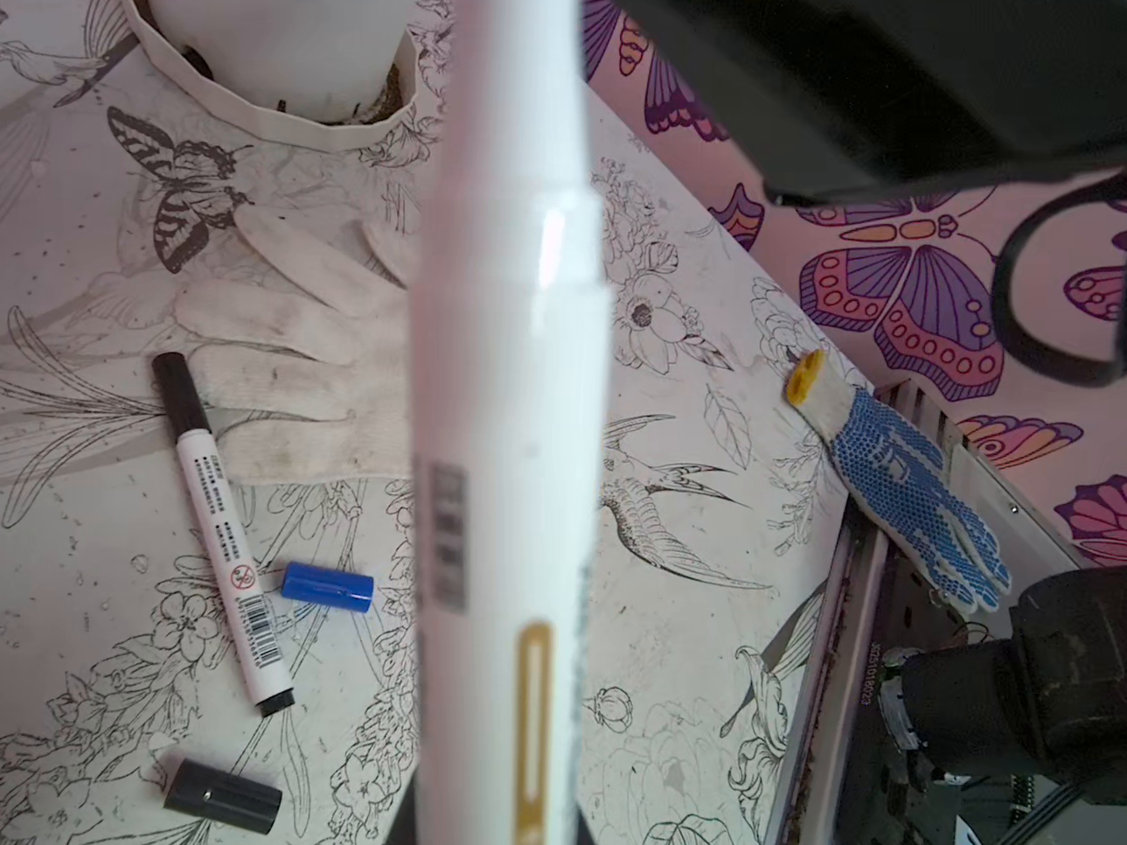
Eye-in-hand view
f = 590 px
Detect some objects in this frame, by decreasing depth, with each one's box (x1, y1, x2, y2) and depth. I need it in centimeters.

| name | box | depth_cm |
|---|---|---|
| blue dotted glove | [788, 351, 1012, 614] | 44.0 |
| white glove | [175, 206, 410, 484] | 26.7 |
| black pen cap | [151, 352, 210, 439] | 23.1 |
| blue pen cap | [281, 562, 374, 612] | 22.7 |
| white marker pen | [152, 353, 295, 716] | 20.6 |
| black pen cap | [164, 760, 282, 834] | 18.6 |

